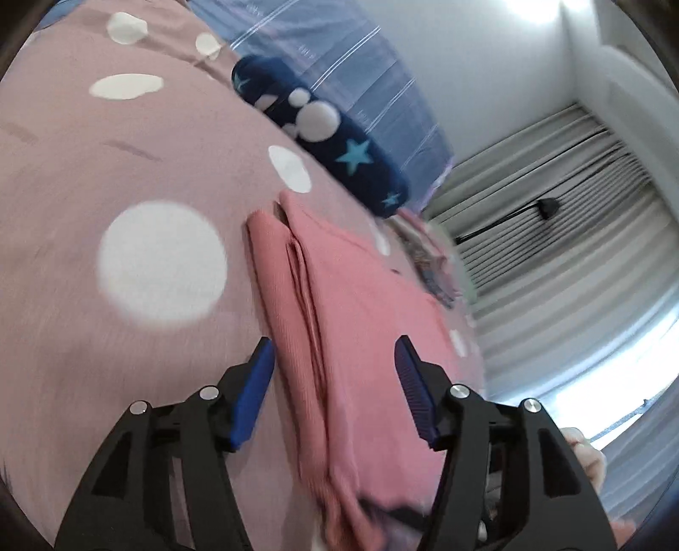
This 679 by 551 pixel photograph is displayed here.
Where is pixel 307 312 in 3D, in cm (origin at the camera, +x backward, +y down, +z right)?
(-14.4, 2.0, -1.7)

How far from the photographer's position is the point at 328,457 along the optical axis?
0.103 meters

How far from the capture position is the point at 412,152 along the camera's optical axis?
116.9 centimetres

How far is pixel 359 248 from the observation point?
0.279 meters

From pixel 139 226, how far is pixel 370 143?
1.177 feet

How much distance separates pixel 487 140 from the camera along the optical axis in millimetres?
1442

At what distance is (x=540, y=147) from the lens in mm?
1233

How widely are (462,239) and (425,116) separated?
0.769 m

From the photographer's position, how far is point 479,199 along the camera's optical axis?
1469mm

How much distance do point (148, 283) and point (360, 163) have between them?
13.86 inches

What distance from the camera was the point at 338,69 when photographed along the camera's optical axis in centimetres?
72.9

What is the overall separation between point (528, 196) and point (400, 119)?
38.42 inches

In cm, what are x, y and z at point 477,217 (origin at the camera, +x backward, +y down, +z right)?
(-146.9, -37.1, 88.9)

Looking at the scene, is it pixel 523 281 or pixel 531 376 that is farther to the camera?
pixel 523 281

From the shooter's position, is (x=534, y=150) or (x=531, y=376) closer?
(x=531, y=376)

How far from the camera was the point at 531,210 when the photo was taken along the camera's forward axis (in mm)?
1225

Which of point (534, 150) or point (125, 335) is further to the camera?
point (534, 150)

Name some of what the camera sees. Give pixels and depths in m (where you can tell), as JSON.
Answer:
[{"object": "folded pink garment", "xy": [364, 321], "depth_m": 0.205}, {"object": "pink dotted bedspread", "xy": [106, 169]}, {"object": "blue checked pillow", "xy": [339, 63], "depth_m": 0.719}]
